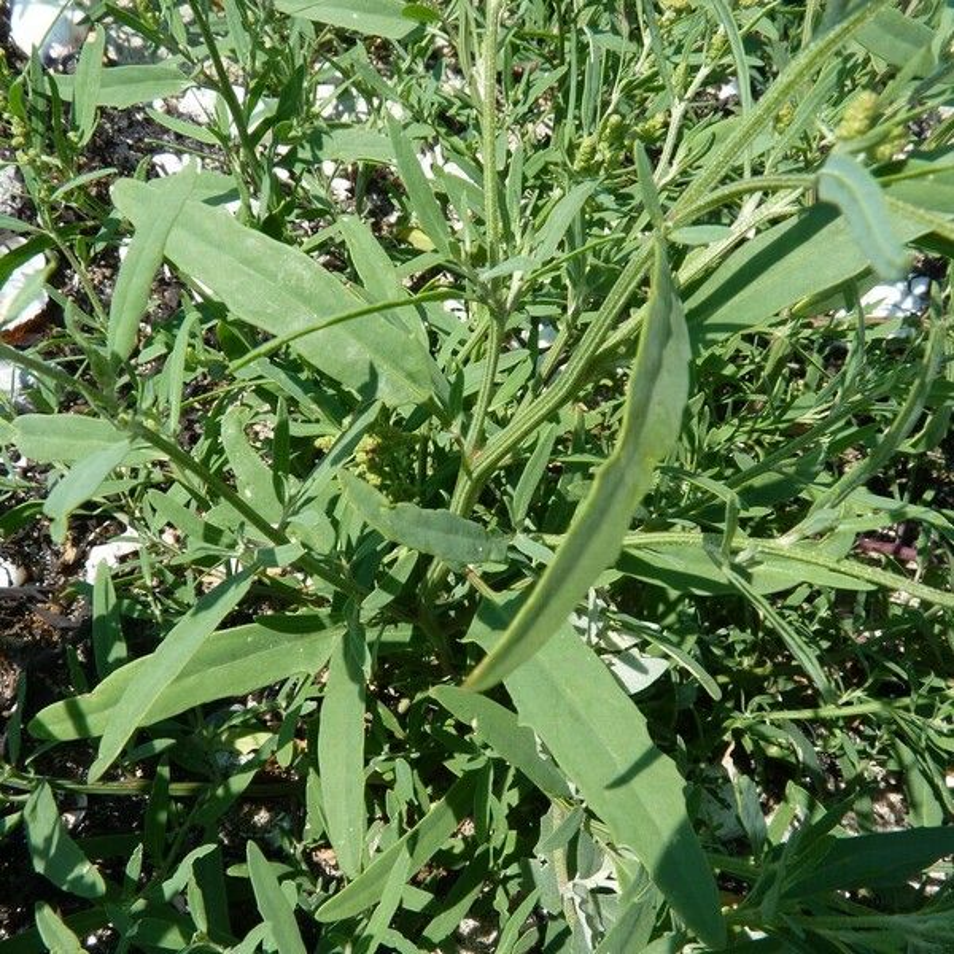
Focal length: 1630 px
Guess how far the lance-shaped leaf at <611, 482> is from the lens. 12in.
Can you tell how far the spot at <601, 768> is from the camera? 18in.
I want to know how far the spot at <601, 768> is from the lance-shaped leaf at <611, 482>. 7in.
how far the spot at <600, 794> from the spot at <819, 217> 7in.
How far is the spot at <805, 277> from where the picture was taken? 18in.
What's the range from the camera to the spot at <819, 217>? 17in.
